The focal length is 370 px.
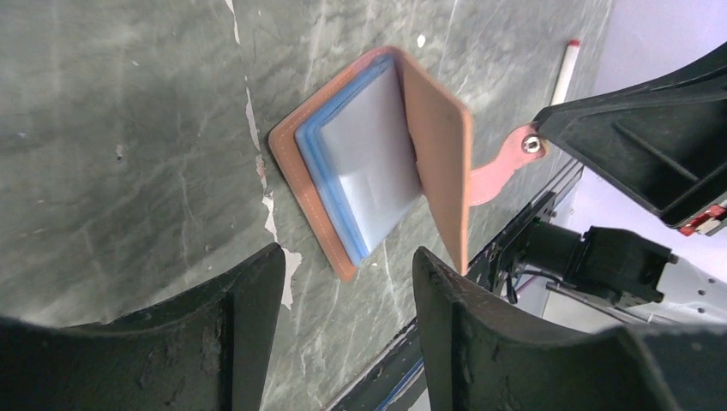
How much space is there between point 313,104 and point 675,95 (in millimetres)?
170

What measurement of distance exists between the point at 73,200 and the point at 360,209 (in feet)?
0.42

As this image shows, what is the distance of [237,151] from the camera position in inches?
5.78

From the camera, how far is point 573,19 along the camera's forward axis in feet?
1.31

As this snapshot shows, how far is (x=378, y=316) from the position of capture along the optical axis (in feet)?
0.91

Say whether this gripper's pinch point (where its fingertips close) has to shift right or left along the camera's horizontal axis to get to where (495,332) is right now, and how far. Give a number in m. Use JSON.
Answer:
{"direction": "right", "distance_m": 0.029}

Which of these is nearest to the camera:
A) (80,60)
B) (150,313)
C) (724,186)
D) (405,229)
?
(150,313)

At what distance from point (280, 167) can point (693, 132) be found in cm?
19.9

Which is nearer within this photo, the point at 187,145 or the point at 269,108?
the point at 187,145

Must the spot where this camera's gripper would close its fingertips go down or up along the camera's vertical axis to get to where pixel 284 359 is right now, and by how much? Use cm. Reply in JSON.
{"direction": "down", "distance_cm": 6.9}

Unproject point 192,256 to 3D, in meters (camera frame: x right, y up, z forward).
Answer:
(-0.068, -0.019, 0.146)

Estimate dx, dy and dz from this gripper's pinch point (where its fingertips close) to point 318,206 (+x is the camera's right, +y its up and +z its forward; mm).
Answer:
(-16, 18, 37)

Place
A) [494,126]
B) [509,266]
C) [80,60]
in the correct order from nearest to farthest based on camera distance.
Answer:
[80,60] → [494,126] → [509,266]

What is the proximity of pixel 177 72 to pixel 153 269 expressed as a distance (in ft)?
0.23

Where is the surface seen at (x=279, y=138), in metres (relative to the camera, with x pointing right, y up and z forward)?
(-0.036, 0.030, 0.158)

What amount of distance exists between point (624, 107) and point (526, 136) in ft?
0.15

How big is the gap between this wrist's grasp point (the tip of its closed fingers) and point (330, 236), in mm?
51

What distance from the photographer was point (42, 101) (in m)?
0.10

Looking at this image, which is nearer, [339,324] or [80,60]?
[80,60]

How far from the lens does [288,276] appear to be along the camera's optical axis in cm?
19.1

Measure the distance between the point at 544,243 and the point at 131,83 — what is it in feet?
1.55

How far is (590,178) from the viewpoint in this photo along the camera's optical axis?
69.5 centimetres

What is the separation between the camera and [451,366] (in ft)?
0.28

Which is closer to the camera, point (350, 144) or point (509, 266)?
point (350, 144)

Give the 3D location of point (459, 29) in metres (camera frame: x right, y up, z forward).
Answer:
(0.063, 0.116, 0.239)

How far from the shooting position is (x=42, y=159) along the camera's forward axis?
0.10m

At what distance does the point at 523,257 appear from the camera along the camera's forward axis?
0.48 m
